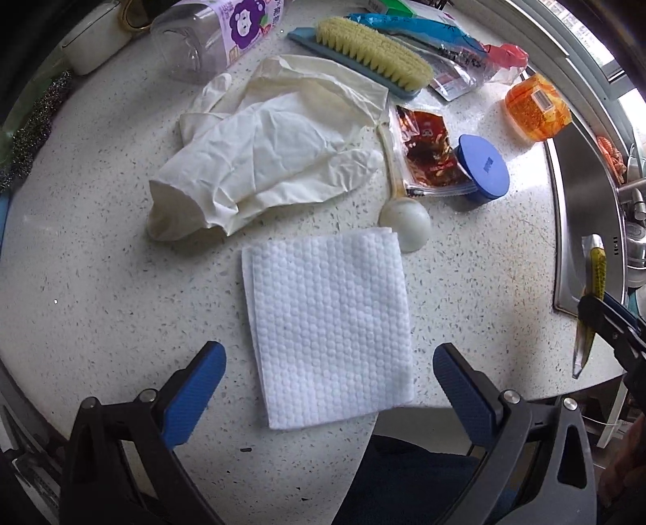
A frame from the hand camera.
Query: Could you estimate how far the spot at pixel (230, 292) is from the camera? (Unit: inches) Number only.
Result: 5.1
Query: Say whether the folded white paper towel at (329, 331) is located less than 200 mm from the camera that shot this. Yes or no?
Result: yes
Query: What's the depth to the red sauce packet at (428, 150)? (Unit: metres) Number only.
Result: 0.146
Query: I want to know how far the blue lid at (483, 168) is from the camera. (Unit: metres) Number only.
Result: 0.137
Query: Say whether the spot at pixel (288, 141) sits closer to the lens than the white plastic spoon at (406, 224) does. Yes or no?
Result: yes
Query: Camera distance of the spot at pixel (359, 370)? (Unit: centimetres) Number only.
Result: 12.9
